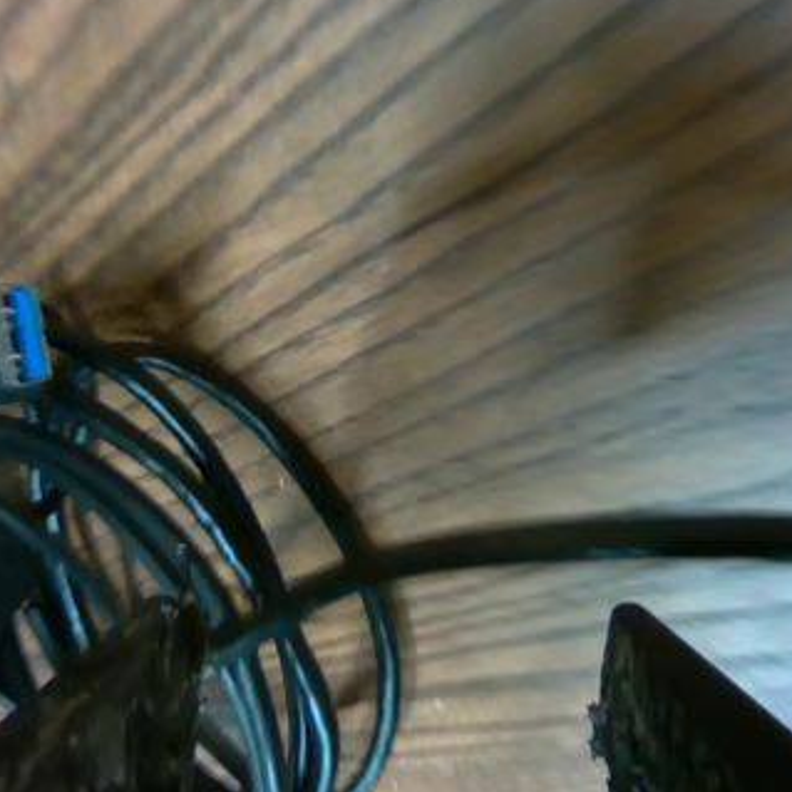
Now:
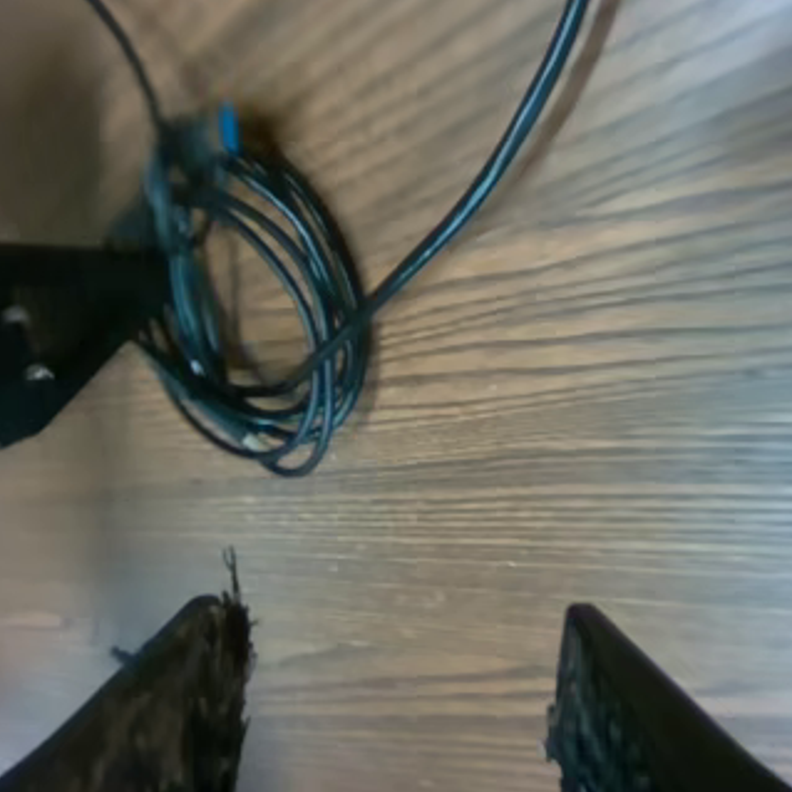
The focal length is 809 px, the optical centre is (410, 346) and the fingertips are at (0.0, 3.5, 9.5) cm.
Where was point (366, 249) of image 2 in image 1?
[366, 483]
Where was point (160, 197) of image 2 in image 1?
out of view
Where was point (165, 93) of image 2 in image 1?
out of view
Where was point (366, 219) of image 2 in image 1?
[360, 433]
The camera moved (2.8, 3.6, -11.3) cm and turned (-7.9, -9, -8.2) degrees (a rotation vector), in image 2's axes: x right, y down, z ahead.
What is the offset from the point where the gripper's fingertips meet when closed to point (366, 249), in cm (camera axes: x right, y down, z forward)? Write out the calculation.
Same point in image 1: (366, 483)
Lens distortion: small
With the camera's turn undone = (366, 483) rotated by (7.9, 9, 8.2) degrees = (482, 372)
Disparity in y = 372 - 249 = 123 px
Pixels from centre = 372 - 346 = 26 px
Depth = (focal length · move down - pixels from centre · move ahead) / disparity = (809 · 3.6 - 26 · (-11.3)) / 123 = (2912.4 - (-293.8)) / 123 = 3206.2 / 123 = 26.1 cm
Right of the camera = (x - centre x) · depth / focal length = (366 - 410) · 26.1 / 809 = -1.4 cm
Down from the camera = (y - centre y) · depth / focal length = (249 - 346) · 26.1 / 809 = -3.1 cm
From the fingertips = (right, down, depth) - fingertips = (-1.4, -3.1, 26.1) - (0.0, 3.5, 9.5) = (-1.4, -6.6, 16.6) cm
Would the fingertips close on that exact spot? no
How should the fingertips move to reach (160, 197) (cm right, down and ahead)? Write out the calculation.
Same point in image 1: out of view, so can't triangulate
Depth by eye ≈ 28.5 cm
Right of the camera = (x - centre x) · depth / focal length = (160 - 410) · 28.5 / 809 = -8.8 cm
Down from the camera = (y - centre y) · depth / focal length = (197 - 346) · 28.5 / 809 = -5.2 cm
From the fingertips = (right, down, depth) - fingertips = (-8.8, -5.2, 28.5) - (0.0, 3.5, 9.5) = (-8.8, -8.7, 19.0) cm
Would the fingertips close on that exact spot? no
